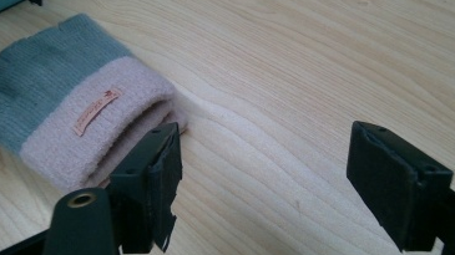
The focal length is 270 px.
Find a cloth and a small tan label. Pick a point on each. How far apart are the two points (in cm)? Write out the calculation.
Cloth: pixel (74, 98), depth ≈ 15.3 cm
Small tan label: pixel (112, 93), depth ≈ 15.0 cm
Offset in the image plane ≈ 2.4 cm
Depth offset = 15.3 - 15.0 = 0.3 cm
Straight-line distance = √(offset in the image plane² + depth offset²) = √(2.4² + 0.3²) = 2.4 cm
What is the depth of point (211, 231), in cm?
14.9
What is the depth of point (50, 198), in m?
0.159
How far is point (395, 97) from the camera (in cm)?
19.8
